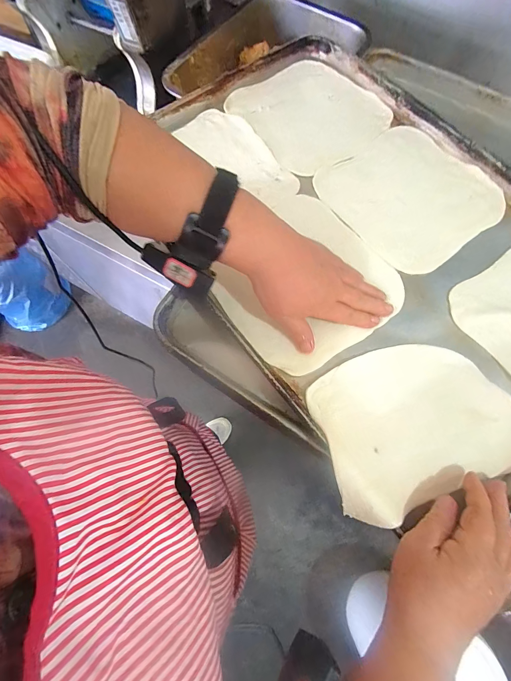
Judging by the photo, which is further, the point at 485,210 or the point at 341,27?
the point at 341,27

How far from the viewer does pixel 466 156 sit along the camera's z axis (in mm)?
408

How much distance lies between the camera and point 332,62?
47.3 cm

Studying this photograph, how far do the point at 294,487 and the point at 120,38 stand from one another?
1.293 meters

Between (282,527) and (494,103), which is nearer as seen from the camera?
(494,103)

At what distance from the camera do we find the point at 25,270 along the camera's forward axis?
1.066 m

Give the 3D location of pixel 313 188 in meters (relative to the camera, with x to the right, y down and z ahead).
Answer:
(0.077, -0.200, 0.402)

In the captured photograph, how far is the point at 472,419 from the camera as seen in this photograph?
1.011ft

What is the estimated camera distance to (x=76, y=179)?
21.4 centimetres

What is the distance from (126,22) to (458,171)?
558 millimetres

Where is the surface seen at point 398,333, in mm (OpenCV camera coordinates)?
(159, -8, 342)

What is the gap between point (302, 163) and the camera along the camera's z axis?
1.364 feet

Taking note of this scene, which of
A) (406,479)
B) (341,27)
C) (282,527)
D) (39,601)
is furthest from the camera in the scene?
(282,527)

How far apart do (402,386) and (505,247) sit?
8.86 inches

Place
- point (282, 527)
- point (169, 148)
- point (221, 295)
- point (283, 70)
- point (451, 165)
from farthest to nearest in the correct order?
point (282, 527) → point (283, 70) → point (451, 165) → point (221, 295) → point (169, 148)

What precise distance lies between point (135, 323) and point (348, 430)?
123.7cm

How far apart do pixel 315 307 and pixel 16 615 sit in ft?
0.908

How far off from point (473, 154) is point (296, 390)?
394 mm

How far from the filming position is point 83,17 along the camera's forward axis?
0.630 metres

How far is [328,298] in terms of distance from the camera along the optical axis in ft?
1.001

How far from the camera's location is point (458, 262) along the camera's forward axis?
0.369 metres

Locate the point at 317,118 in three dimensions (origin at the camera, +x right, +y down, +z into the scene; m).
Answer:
(0.089, -0.318, 0.439)

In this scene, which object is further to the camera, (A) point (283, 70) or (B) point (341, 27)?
(B) point (341, 27)
